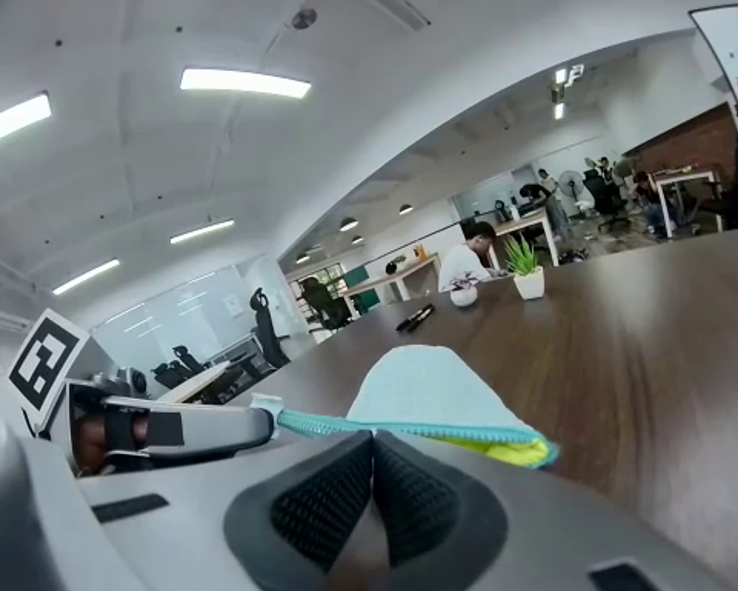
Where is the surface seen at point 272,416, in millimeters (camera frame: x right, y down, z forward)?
(-68, 83, 142)

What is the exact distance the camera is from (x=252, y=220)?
5.251 metres

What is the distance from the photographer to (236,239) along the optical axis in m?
4.983

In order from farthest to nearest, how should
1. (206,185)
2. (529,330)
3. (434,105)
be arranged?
(206,185) > (434,105) > (529,330)

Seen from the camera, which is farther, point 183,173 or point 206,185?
point 206,185

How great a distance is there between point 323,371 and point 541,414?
1.487 feet

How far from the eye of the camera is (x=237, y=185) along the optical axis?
408.7cm

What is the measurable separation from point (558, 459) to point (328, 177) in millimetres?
4125

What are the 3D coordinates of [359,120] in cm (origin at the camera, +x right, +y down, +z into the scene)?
(-14.7, -243.8, 287.2)

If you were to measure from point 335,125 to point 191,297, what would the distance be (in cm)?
428.4

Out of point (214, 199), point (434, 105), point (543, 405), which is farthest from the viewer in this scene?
point (214, 199)

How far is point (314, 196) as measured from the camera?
3.951 metres

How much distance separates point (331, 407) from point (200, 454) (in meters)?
0.263

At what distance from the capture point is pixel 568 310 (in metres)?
0.288

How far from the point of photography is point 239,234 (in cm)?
502.7

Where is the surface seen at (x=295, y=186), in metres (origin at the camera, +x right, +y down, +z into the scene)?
(-1.377, -2.070, 4.152)

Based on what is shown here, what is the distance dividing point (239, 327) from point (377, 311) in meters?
4.836

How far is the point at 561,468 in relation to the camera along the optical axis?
10.5 cm

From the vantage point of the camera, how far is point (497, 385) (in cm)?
22.5

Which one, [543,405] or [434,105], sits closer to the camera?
[543,405]

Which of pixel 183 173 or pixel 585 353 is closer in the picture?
pixel 585 353

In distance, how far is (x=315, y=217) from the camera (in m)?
4.121

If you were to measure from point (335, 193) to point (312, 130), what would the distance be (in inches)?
45.04
